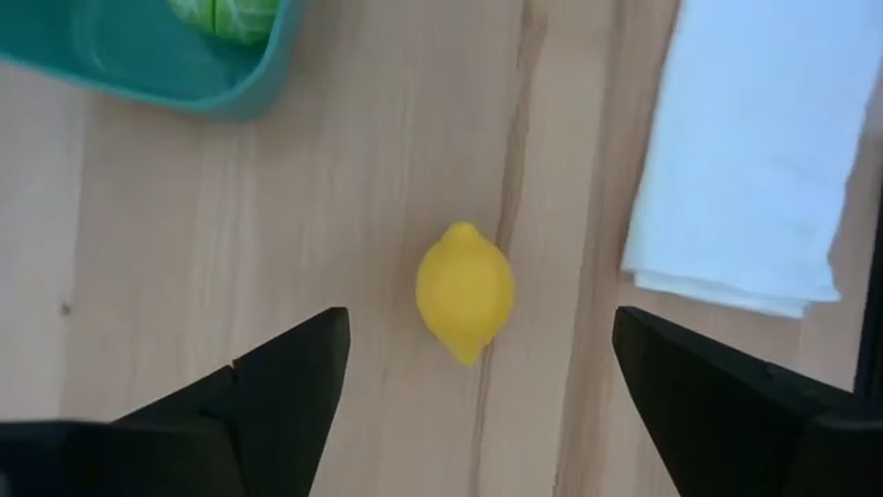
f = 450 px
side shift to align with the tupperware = left 0.136 metres
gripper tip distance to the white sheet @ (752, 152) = 0.211 metres
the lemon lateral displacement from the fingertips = left 0.003 metres
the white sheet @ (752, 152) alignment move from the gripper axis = right 0.153 metres / up 0.025 metres
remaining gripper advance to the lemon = 0.069 metres
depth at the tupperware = 0.190 metres
